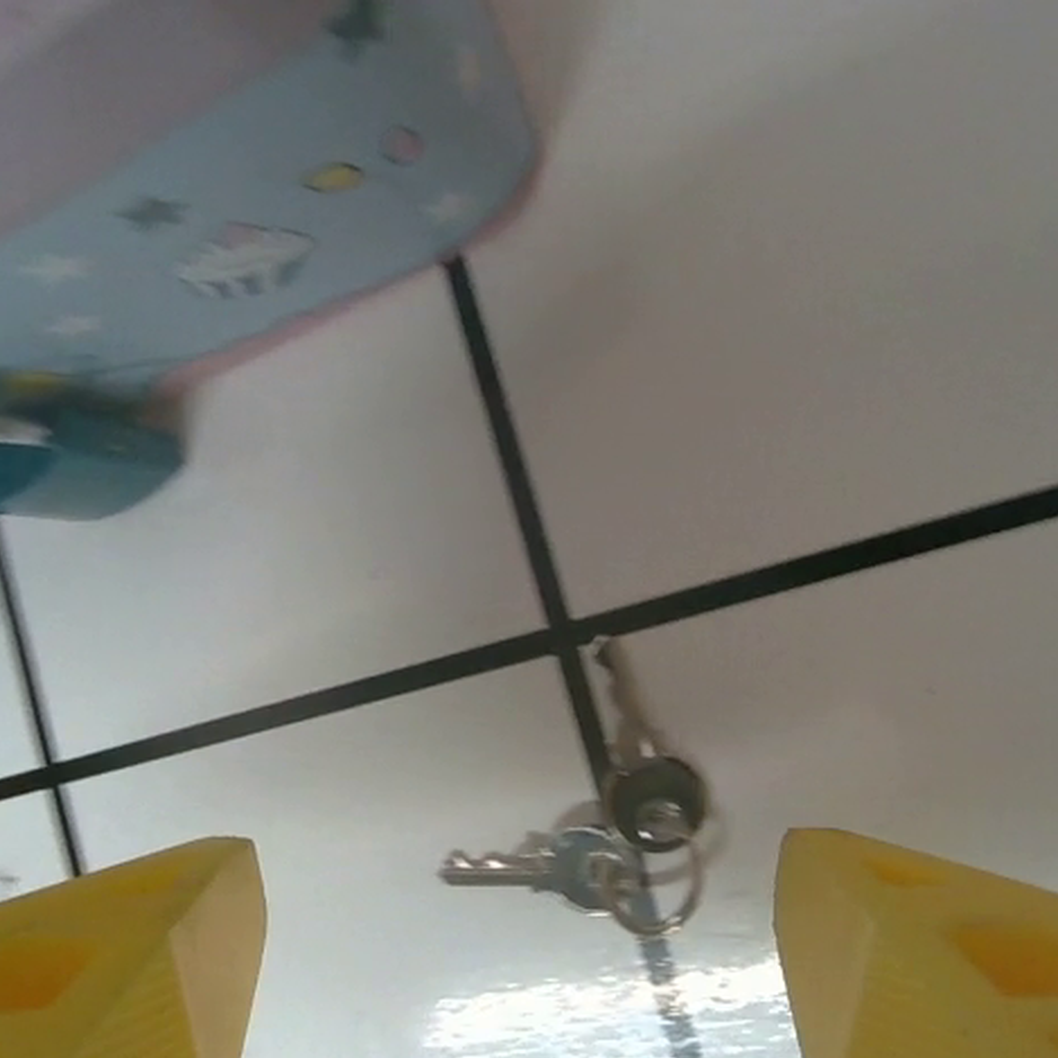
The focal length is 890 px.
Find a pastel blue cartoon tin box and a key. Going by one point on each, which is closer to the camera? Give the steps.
Pastel blue cartoon tin box: pixel (55, 208), depth ≈ 8.4 cm
Key: pixel (567, 867), depth ≈ 12.9 cm
Comparison: 8.4 < 12.9
Closer to the camera: pastel blue cartoon tin box
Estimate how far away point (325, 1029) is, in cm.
14.3
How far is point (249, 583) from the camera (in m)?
0.14
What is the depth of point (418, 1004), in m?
0.14
